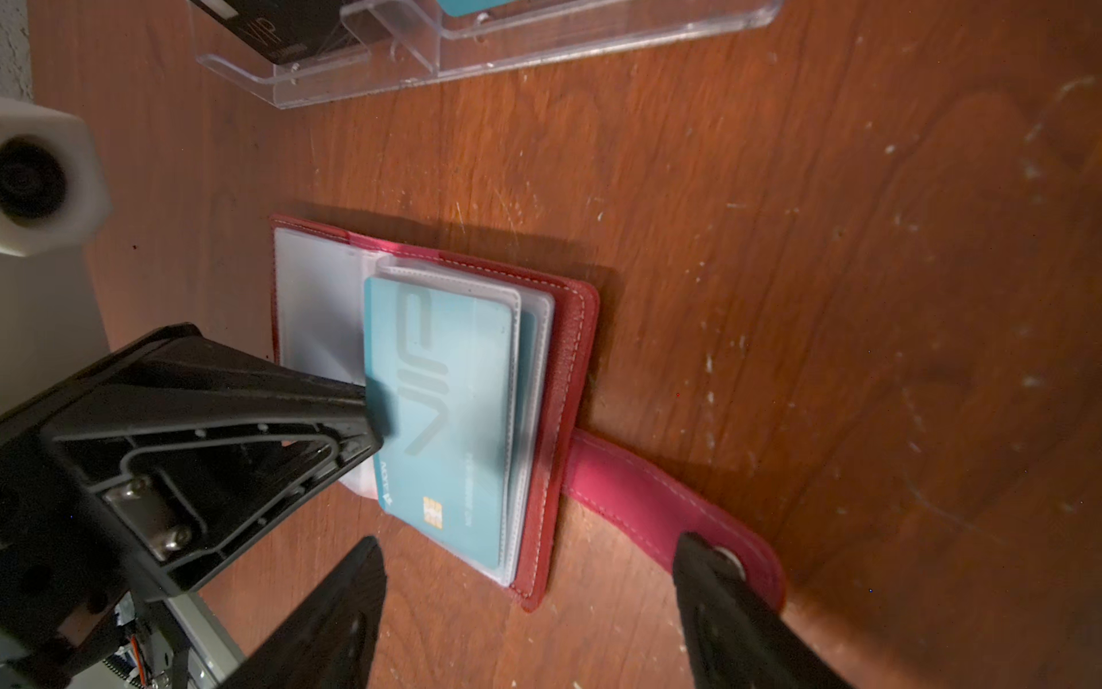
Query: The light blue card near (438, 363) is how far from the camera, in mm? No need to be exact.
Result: 112
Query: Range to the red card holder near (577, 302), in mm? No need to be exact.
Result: 108
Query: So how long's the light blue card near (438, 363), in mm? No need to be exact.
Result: 80
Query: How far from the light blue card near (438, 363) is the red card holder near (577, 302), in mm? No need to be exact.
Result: 43
